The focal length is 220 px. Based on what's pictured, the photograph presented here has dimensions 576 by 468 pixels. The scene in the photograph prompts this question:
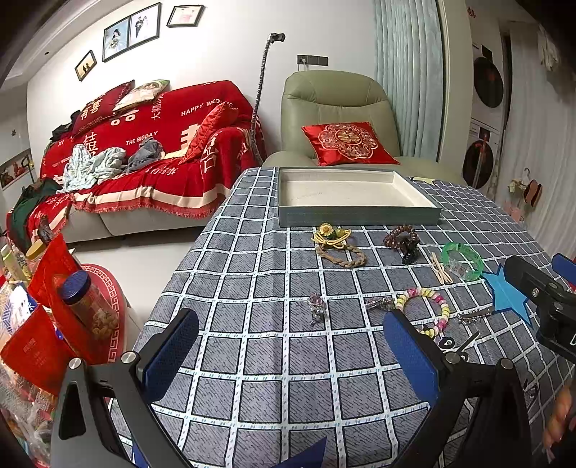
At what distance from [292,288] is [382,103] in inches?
60.89

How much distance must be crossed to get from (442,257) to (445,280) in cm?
4.5

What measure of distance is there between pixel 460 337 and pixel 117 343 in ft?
1.999

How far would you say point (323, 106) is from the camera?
3.899 ft

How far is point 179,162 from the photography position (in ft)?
3.407

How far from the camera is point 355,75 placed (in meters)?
1.142

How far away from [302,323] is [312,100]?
139.7cm

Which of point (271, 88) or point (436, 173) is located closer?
point (436, 173)

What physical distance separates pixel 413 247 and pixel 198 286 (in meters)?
0.279

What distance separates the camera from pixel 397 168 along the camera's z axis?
90.2 cm

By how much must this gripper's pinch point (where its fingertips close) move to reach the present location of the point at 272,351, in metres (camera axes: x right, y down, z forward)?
(-0.015, 0.057, 0.047)

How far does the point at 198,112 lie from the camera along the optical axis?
4.223 ft

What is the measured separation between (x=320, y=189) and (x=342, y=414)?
0.416 meters

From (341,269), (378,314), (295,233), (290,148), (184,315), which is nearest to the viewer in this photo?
(184,315)

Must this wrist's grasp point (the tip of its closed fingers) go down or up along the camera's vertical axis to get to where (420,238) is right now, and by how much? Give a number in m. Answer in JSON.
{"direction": "up", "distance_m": 0.048}

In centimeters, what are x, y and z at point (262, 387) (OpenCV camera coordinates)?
(-2.2, 11.3, 15.1)

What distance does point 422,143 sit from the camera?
1108 mm

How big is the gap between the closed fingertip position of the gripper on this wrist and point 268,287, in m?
0.115

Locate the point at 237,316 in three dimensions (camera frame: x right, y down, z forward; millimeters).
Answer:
(-54, 71, 212)

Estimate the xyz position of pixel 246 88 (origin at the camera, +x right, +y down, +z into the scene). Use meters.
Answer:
(-0.361, -1.281, 1.446)

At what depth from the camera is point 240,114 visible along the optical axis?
4.455ft

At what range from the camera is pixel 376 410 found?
0.128 m

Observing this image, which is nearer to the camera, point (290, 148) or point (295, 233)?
point (295, 233)

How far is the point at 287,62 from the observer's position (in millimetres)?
1352

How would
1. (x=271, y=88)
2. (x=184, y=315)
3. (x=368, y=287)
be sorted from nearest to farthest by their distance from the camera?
1. (x=184, y=315)
2. (x=368, y=287)
3. (x=271, y=88)

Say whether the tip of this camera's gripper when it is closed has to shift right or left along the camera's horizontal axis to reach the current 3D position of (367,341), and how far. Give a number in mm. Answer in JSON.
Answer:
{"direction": "right", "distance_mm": 70}
